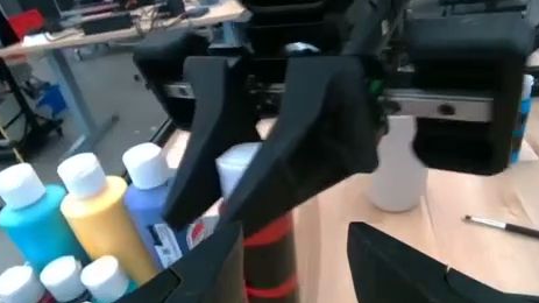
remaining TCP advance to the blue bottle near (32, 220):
146 mm
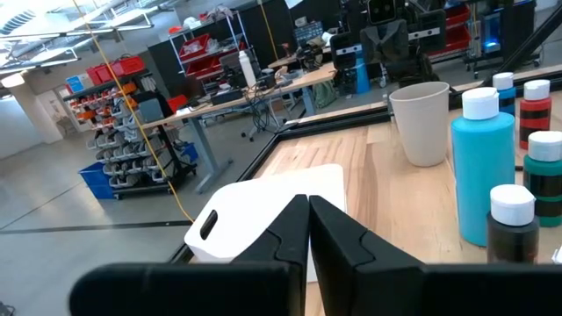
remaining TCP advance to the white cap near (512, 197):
91 mm
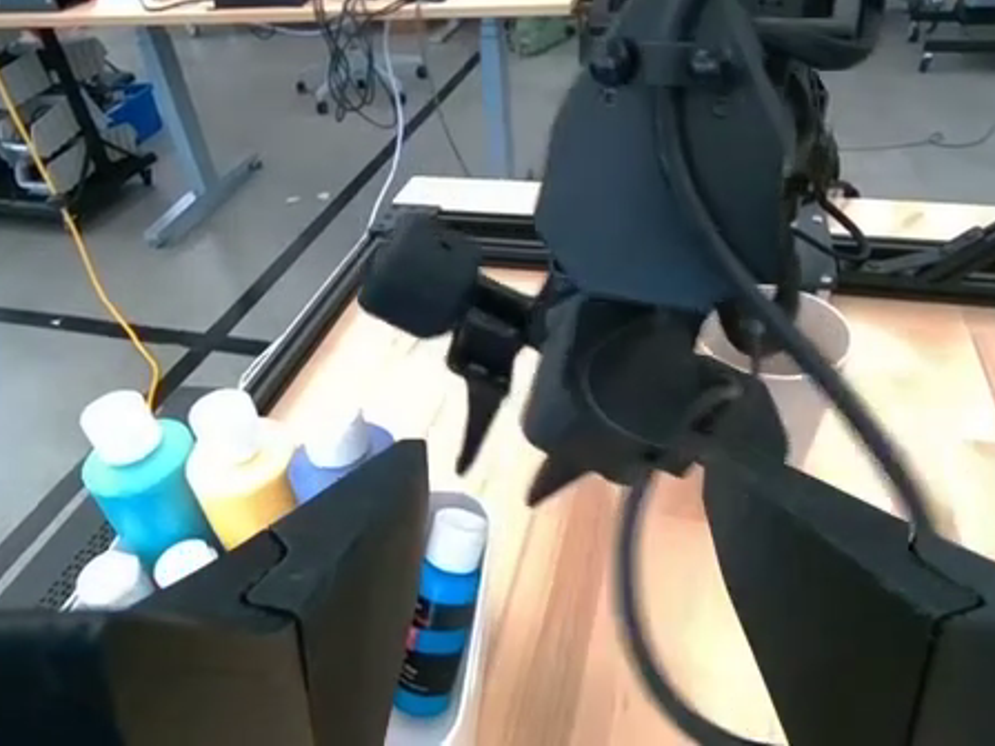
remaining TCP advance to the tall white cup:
246 mm
